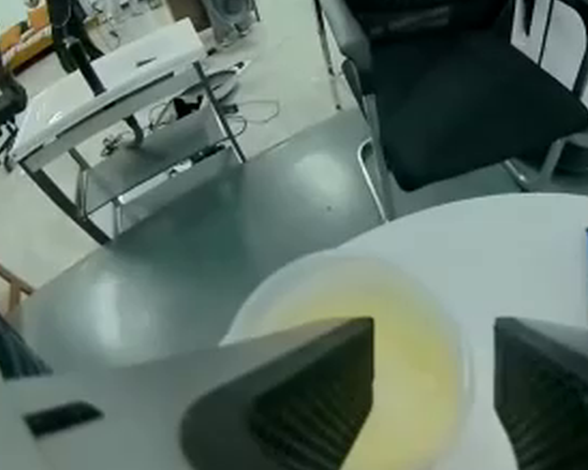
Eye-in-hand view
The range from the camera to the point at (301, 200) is 119.4 cm.
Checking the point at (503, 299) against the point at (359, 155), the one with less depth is the point at (503, 299).
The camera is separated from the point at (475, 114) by 53.6 cm.
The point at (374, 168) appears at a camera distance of 114.3 cm.
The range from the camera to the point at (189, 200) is 138.6 cm.
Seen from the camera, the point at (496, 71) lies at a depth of 57.9 cm.
